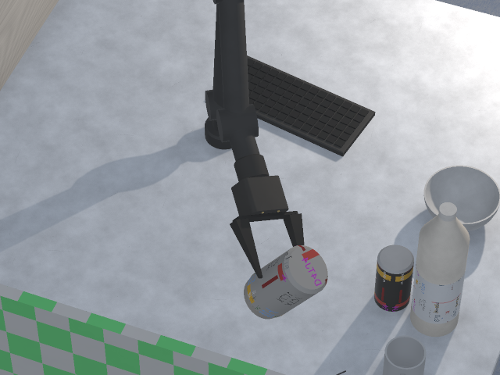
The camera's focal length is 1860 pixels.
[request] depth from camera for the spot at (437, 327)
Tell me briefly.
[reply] That's 3.35 metres.
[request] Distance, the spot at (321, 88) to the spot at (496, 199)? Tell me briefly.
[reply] Just about 0.45 metres.
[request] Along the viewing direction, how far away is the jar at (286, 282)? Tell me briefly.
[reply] I'd estimate 3.14 metres.
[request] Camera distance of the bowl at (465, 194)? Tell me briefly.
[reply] Around 3.58 metres.
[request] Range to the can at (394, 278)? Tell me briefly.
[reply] Close to 3.33 metres.
